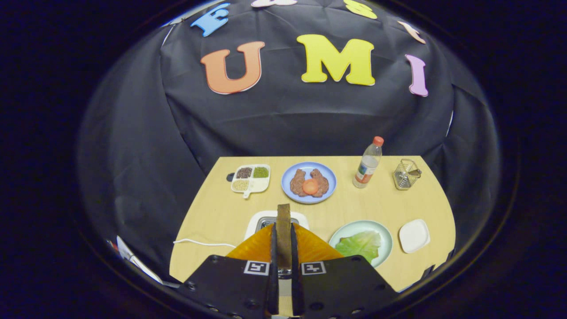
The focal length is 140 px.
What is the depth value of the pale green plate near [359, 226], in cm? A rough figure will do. 35cm
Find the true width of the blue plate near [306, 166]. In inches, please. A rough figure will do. 8in
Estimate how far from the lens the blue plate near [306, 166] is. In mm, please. 589mm
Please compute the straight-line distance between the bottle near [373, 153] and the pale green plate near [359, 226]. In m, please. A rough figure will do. 0.26m
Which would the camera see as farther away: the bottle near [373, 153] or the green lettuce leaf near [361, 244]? the bottle
